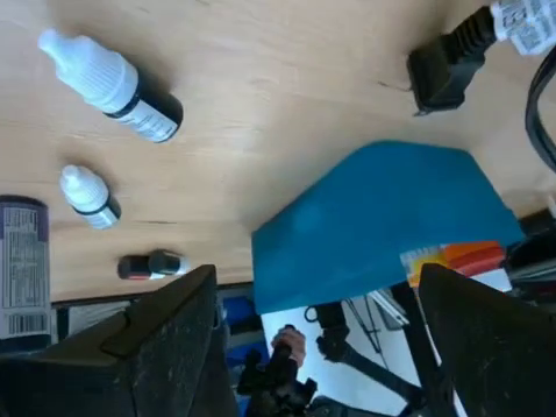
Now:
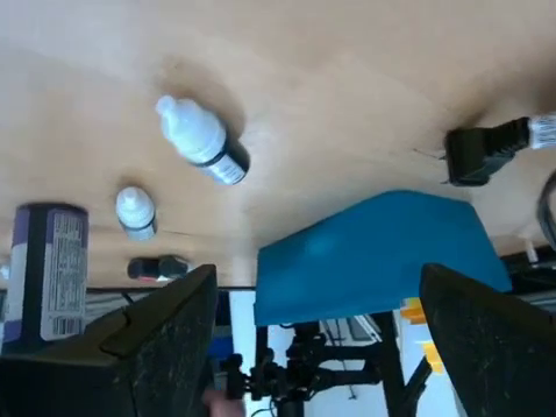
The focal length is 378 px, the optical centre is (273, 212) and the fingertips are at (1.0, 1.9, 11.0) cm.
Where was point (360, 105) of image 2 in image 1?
[293, 25]
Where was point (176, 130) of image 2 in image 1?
[68, 70]
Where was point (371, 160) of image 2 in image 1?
[334, 102]
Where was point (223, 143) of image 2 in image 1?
[137, 87]
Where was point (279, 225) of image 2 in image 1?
[262, 201]
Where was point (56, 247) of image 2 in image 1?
[7, 242]
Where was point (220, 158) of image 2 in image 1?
[135, 106]
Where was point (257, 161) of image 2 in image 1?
[202, 117]
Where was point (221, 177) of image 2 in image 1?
[147, 131]
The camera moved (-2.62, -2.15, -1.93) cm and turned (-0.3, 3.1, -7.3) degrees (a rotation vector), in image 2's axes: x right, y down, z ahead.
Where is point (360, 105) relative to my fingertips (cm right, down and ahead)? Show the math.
Match in image 1: (293, 25)
Lens distortion: small
With the camera's turn undone = (293, 25) rotated by (0.3, -3.1, 7.3) degrees = (296, 26)
Shift in y = 26 − 105 = -79 px
Pixels from centre = 26 − 212 = -186 px
Depth = (focal length × move down − pixels from centre × move ahead) / shift = (378 × (-2.15) − (-186) × (-1.93)) / (-79) = (-812.7 − 358.98) / (-79) = -1171.68 / (-79) = 14.8 cm
Right of the camera = (x − centre x) × depth / focal length = (360 − 273) × 14.8 / 378 = 3.4 cm
Down from the camera = (y − centre y) × depth / focal length = (105 − 212) × 14.8 / 378 = -4.2 cm
From the fingertips = (right, down, depth) − fingertips = (3.4, -4.2, 14.8) − (1.0, 1.9, 11.0) = (2.4, -6.1, 3.8) cm
Between the fingers? no
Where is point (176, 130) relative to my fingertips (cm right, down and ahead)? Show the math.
Match in image 1: (68, 70)
Lens distortion: small
With the camera's turn undone = (68, 70) rotated by (0.3, -3.1, 7.3) degrees = (61, 36)
Shift in x = 61 − 176 = -115 px
Pixels from centre = 61 − 273 = -212 px
Depth = (focal length × move right − pixels from centre × move ahead) / shift = (378 × (-2.62) − (-212) × (-1.93)) / (-115) = (-990.36 − 409.16) / (-115) = -1399.52 / (-115) = 12.2 cm
Right of the camera = (x − centre x) × depth / focal length = (176 − 273) × 12.2 / 378 = -3.1 cm
Down from the camera = (y − centre y) × depth / focal length = (130 − 212) × 12.2 / 378 = -2.6 cm
From the fingertips = (right, down, depth) − fingertips = (-3.1, -2.6, 12.2) − (1.0, 1.9, 11.0) = (-4.1, -4.5, 1.2) cm
Between the fingers? no
